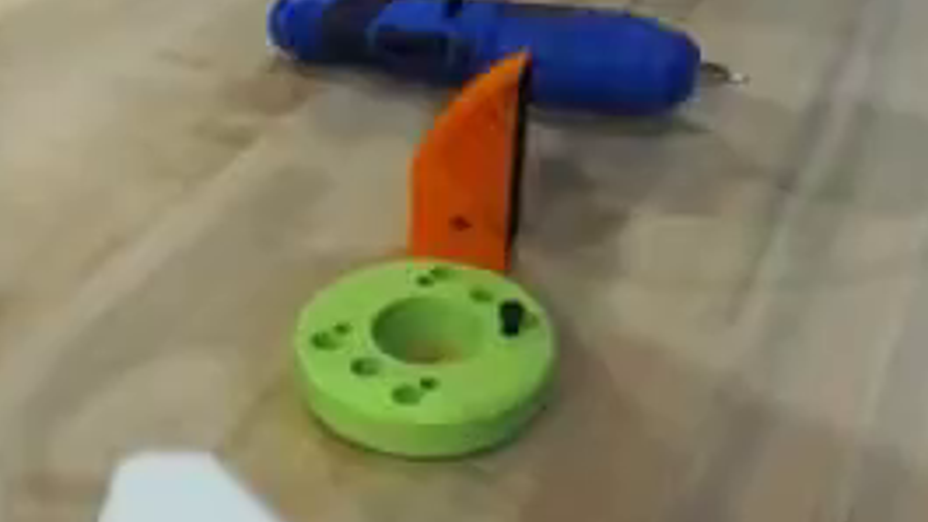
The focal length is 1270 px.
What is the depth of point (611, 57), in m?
0.57
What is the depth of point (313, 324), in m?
0.43
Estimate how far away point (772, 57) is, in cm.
66.5
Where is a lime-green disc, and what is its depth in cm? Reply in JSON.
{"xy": [428, 338], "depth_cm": 44.9}
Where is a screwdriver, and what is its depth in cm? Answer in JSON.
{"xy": [621, 68], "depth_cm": 57.5}
